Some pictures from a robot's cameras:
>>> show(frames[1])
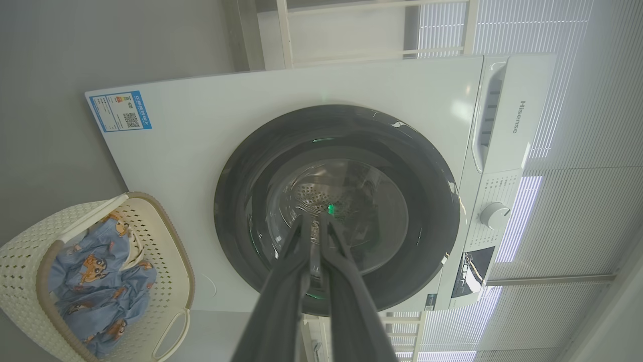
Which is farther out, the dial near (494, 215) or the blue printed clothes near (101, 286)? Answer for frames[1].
dial
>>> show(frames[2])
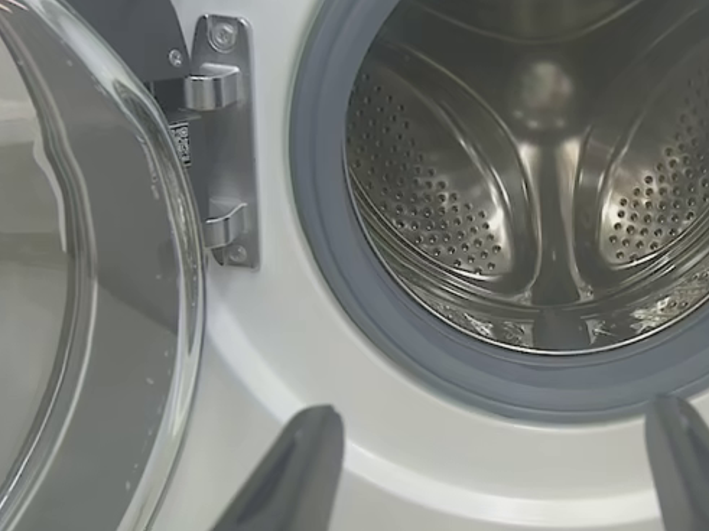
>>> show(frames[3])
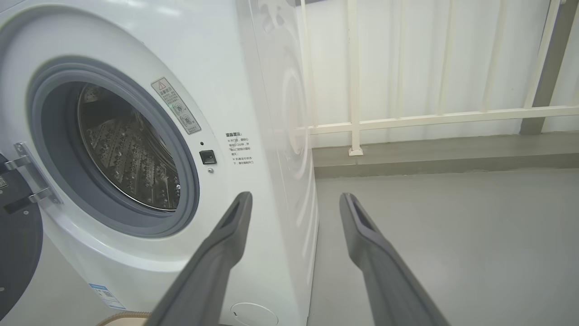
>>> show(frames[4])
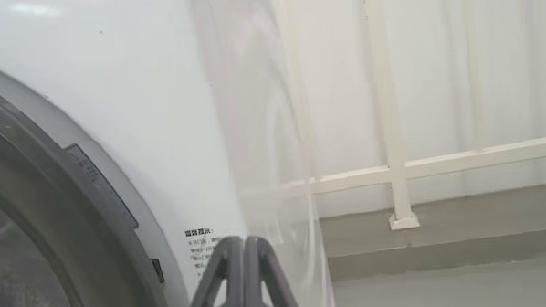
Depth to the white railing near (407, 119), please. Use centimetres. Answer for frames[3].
112.6
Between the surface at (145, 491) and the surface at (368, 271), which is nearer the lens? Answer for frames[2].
surface at (145, 491)
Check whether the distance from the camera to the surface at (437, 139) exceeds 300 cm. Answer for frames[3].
no
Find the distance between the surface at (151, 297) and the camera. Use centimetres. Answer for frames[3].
54.6
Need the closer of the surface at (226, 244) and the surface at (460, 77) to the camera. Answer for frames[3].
surface at (226, 244)
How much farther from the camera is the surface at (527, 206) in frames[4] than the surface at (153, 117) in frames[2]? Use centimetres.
97.5
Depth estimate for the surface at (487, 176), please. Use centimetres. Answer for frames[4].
134.6
